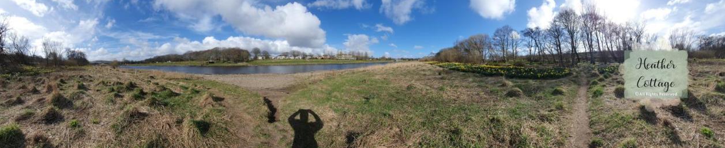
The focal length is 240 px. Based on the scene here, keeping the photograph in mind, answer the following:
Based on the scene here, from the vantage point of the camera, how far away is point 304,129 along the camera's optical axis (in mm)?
6651

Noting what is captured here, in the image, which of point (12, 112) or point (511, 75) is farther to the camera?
point (511, 75)

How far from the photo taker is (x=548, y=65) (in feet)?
116

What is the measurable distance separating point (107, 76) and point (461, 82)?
22.3 meters

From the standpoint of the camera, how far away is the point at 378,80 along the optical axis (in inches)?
619

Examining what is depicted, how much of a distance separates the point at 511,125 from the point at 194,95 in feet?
37.0

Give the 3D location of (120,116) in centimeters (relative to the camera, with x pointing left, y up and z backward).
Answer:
(575, -100, -561)

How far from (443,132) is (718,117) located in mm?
5987

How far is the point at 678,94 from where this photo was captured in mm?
6124

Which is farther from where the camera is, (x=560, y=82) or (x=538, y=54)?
(x=538, y=54)

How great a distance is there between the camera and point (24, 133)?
4.49m

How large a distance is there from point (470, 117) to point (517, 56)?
63.2m

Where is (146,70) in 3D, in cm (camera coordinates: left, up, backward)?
(2780, 43, -3033)

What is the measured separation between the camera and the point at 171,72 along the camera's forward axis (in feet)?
87.0

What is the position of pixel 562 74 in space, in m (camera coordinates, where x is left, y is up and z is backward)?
(-12.34, -0.04, -14.92)

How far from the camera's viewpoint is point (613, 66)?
1976cm

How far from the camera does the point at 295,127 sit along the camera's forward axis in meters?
6.80

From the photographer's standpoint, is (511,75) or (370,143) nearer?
(370,143)

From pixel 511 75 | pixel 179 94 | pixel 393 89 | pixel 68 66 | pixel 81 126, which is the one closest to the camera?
pixel 81 126

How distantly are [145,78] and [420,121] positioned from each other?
20418 mm

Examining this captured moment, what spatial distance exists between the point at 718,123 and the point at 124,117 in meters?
13.1

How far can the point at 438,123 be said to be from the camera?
21.4 ft

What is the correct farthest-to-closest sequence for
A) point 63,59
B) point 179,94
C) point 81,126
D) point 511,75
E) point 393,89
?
point 63,59, point 511,75, point 393,89, point 179,94, point 81,126
